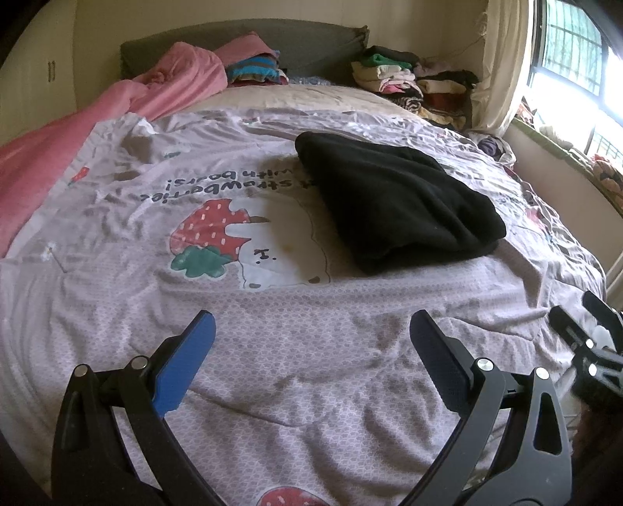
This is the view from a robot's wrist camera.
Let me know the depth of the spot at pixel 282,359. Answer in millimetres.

140

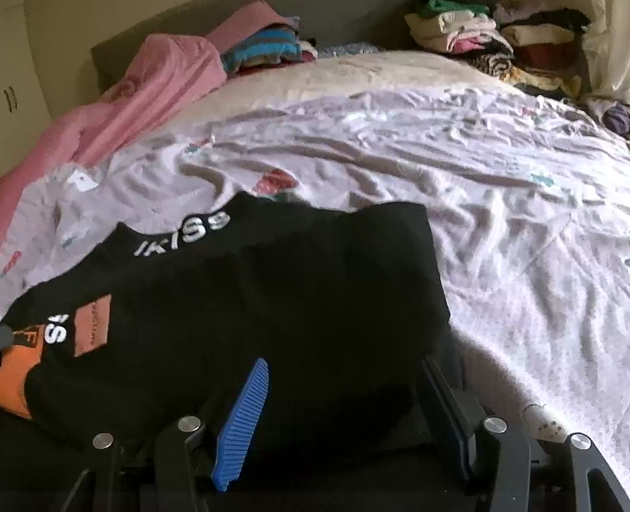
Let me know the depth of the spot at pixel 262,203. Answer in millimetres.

252

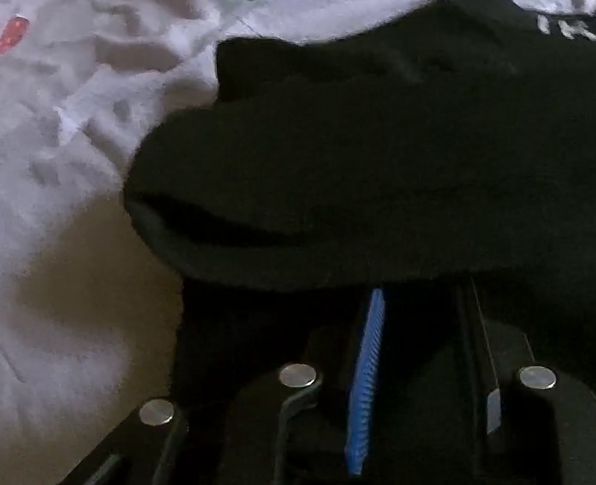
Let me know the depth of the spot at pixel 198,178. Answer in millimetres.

145

